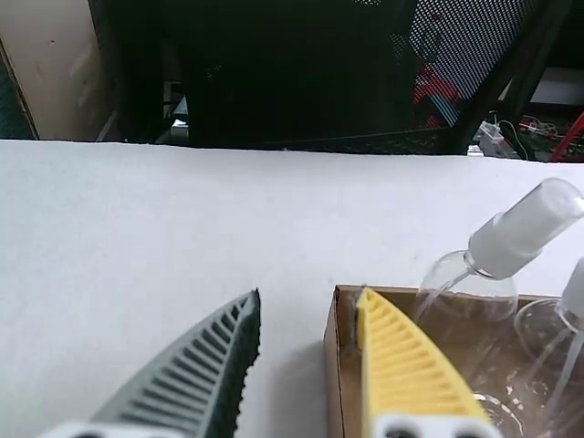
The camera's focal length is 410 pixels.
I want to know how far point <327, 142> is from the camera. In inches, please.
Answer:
25.7
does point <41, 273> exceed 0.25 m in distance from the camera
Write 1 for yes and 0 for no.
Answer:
1
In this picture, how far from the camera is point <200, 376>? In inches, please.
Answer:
3.8
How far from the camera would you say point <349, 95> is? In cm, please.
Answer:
59.1
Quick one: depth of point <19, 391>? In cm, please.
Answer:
25.4
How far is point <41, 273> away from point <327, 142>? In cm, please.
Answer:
44.7
